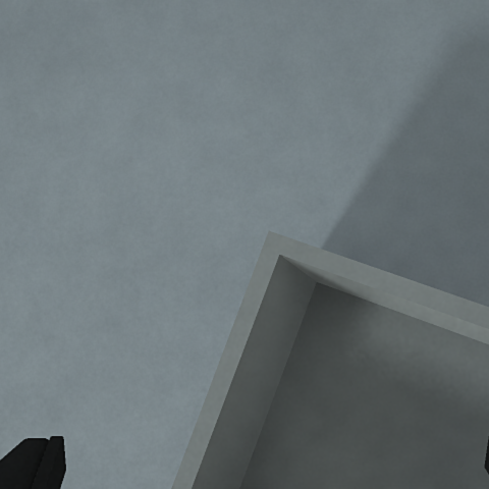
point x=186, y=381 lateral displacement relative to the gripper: 1.8 cm left
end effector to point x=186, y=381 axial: 13.3 cm
